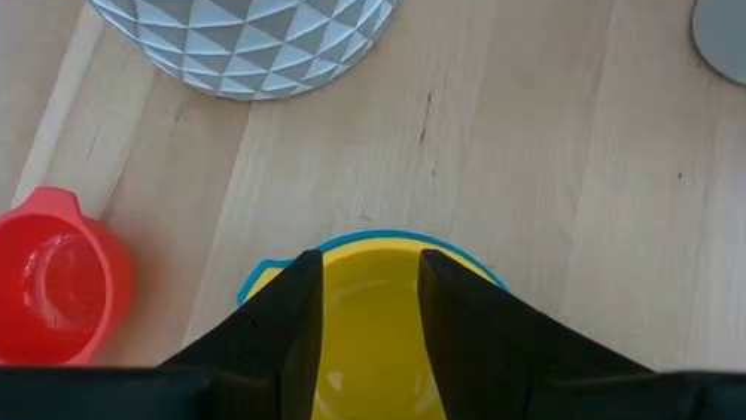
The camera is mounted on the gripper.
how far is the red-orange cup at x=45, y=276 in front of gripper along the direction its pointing roughly 0.075 m
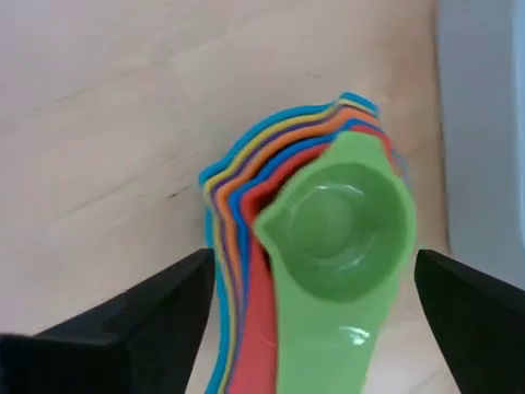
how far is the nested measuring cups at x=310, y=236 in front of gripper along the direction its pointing roughly 0.017 m
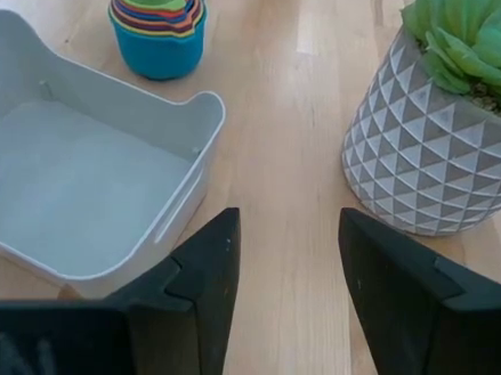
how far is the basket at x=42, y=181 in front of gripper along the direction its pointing roughly 0.152 m
